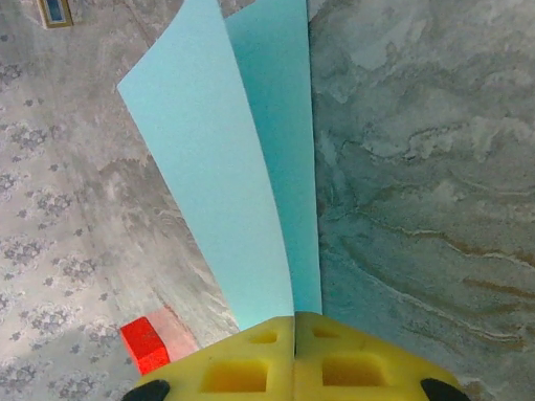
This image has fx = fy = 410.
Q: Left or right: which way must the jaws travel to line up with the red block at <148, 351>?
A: left
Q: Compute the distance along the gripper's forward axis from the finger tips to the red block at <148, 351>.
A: 233 millimeters
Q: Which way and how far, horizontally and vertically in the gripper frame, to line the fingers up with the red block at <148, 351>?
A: left 146 millimeters, then down 262 millimeters
